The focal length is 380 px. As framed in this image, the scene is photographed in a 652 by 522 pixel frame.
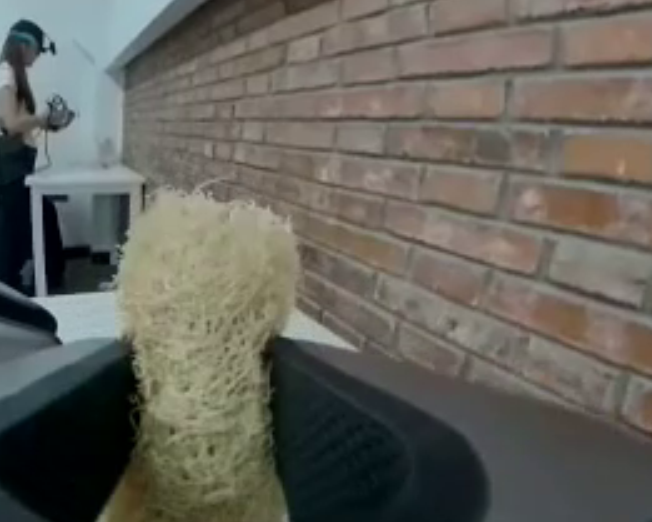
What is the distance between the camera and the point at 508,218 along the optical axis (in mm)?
468

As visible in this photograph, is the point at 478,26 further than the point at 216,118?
No

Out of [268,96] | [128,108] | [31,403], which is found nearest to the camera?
[31,403]

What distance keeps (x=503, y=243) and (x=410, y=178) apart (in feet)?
0.531

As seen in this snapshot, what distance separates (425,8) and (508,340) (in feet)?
1.484

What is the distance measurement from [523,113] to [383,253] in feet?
0.947

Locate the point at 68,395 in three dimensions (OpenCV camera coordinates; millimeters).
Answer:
(-51, 32, 69)

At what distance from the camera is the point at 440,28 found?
472mm

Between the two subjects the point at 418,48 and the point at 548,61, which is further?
the point at 418,48

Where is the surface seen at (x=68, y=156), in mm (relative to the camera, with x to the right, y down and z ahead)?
(-1708, -645, 2066)

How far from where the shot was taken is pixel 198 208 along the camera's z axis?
0.099 meters

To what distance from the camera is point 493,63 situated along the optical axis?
43.5 cm

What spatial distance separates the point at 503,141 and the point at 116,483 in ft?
1.616

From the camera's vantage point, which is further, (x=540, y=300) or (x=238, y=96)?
(x=238, y=96)

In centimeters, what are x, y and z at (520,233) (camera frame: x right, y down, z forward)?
(23.1, -2.4, 45.8)

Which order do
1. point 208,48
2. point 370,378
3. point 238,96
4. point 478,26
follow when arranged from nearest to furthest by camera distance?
point 370,378, point 478,26, point 238,96, point 208,48

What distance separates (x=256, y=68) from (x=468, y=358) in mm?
752

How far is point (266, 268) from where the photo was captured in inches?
4.20

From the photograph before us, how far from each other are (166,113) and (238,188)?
0.758 meters

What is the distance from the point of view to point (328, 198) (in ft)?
2.322

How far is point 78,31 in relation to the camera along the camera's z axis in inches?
73.00

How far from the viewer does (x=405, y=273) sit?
0.598 m

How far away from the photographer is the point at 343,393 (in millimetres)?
89
